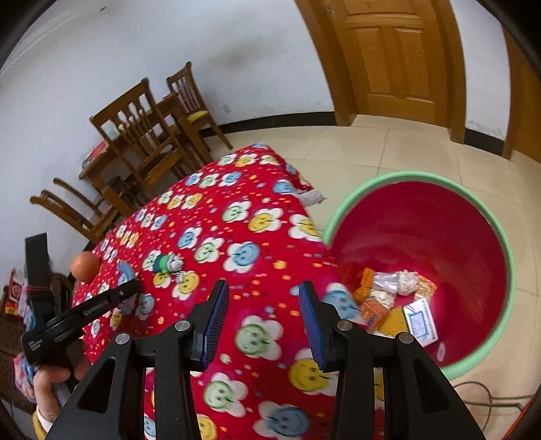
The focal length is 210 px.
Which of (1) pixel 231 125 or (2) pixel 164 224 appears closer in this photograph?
(2) pixel 164 224

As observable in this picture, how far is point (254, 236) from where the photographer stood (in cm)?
21.9

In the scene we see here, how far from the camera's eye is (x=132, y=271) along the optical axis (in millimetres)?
236

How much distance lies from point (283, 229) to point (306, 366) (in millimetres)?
131

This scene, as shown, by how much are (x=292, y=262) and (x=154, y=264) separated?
17.6 centimetres

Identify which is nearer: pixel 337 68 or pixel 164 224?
pixel 164 224

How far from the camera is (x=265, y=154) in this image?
33.4 cm

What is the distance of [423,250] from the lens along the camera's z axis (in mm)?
282

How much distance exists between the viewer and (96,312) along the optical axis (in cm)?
12.6

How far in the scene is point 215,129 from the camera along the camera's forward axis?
5.336ft

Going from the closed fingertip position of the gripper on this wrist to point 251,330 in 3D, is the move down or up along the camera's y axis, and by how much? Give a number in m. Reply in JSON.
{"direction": "down", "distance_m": 0.043}

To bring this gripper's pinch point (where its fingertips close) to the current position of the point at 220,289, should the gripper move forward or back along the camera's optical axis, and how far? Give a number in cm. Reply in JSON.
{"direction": "back", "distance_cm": 2.7}

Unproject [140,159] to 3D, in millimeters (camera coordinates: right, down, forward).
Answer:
(-744, -428, 1028)

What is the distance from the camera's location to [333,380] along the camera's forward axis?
109 mm

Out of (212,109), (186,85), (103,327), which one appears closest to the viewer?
(103,327)

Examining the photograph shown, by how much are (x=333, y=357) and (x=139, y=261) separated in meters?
0.316

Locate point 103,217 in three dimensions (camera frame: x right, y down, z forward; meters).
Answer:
(-1.051, -0.090, 1.059)

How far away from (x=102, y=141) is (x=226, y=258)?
153.9cm

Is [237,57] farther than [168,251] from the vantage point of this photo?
Yes

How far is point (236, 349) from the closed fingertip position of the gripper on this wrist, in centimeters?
6.7

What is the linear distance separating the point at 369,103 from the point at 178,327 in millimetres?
1790

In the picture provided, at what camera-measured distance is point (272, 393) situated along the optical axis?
117 millimetres

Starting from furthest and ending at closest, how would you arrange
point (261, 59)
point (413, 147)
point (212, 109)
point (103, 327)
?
point (212, 109) → point (261, 59) → point (413, 147) → point (103, 327)

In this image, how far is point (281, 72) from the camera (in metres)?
1.257

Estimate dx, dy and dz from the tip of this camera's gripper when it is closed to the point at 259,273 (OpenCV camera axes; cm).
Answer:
(-0.7, 0.2, 5.8)

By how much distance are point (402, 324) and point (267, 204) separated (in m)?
0.323

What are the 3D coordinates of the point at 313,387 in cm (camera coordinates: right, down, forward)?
(3.3, 10.6, 11.1)
